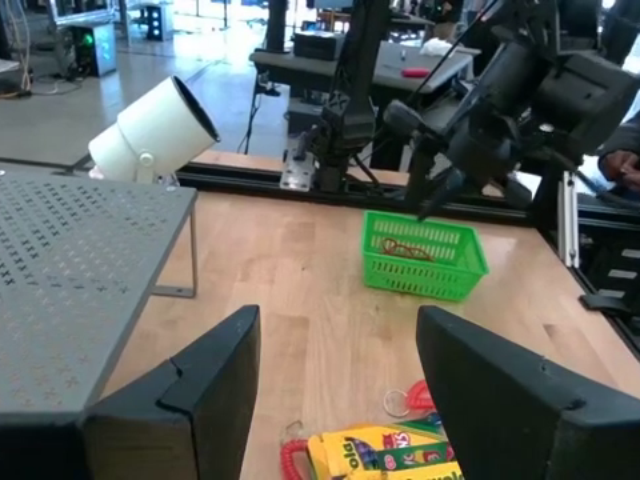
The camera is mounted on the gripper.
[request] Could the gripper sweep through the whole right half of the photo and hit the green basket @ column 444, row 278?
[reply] yes
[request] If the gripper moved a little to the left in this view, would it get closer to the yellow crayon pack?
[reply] no
